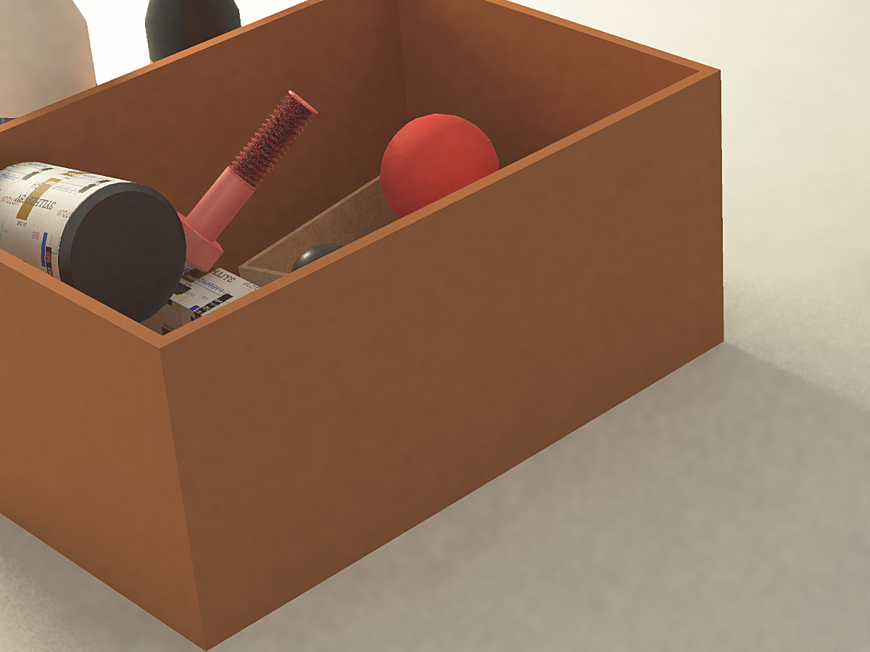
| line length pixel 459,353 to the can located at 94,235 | 19.2 centimeters |
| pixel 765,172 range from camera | 149.7 centimeters |
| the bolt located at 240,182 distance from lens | 120.8 centimeters |
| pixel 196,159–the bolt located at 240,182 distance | 12.9 centimeters |
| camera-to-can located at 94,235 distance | 114.1 centimeters |
